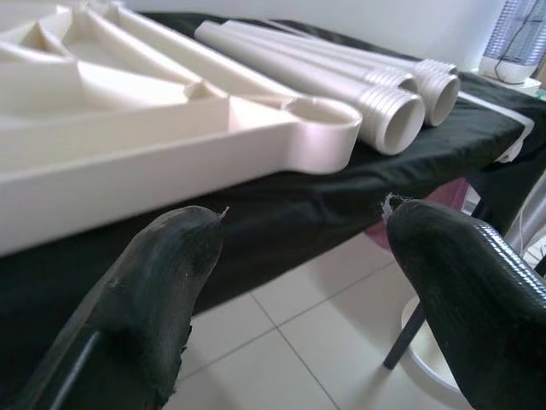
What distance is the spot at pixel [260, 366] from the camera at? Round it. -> The camera is separated from the spot at pixel [260, 366] by 35 inches.
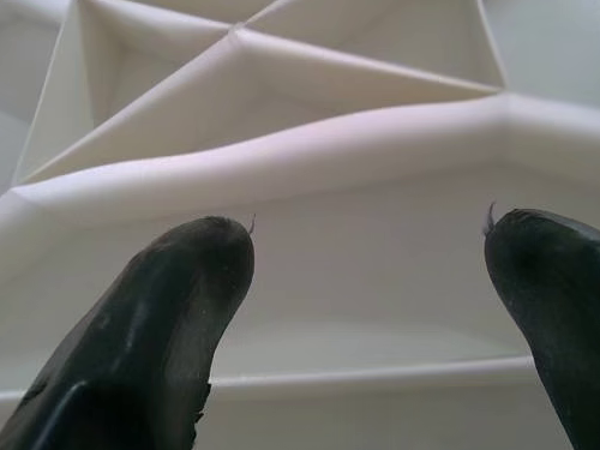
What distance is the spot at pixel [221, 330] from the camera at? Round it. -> The camera is separated from the spot at pixel [221, 330] by 4 inches.
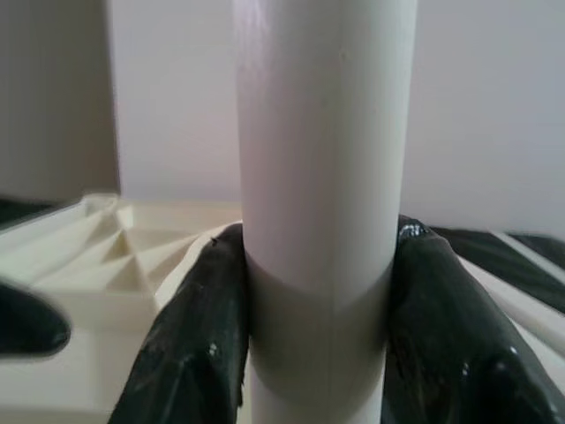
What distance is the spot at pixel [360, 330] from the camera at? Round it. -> The camera is separated from the spot at pixel [360, 330] by 3 inches.
